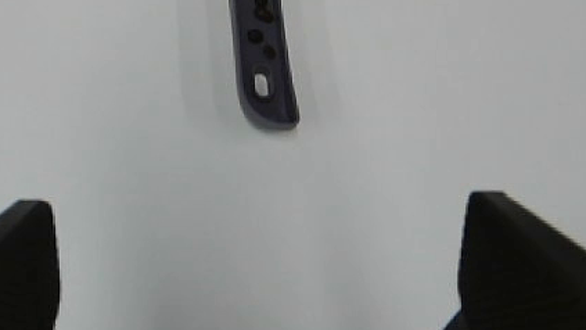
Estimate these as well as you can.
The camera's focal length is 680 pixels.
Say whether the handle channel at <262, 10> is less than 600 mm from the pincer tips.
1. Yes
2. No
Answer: 1.
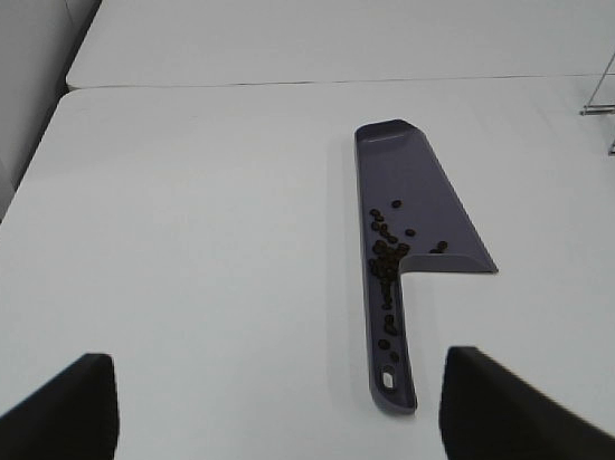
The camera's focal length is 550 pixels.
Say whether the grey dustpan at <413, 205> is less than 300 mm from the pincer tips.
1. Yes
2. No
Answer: 2.
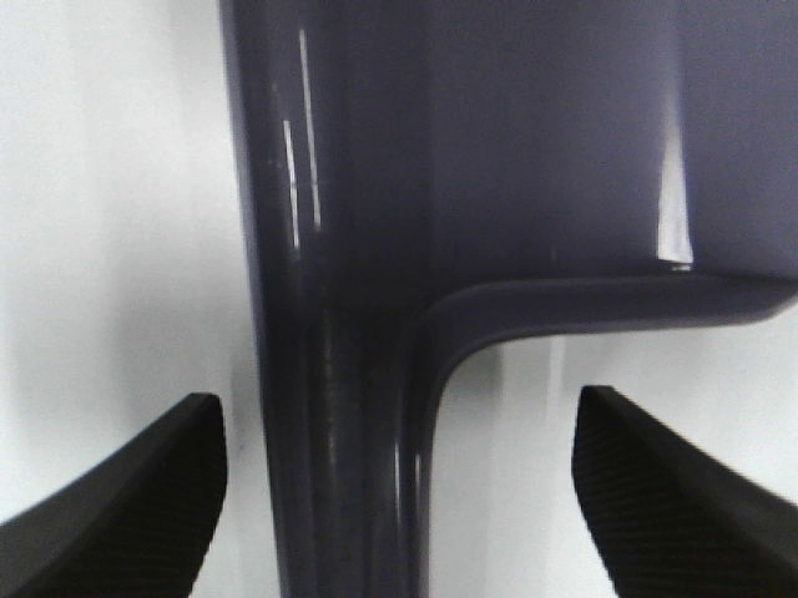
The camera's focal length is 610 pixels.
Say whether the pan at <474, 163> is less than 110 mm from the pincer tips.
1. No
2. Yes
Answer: 2.
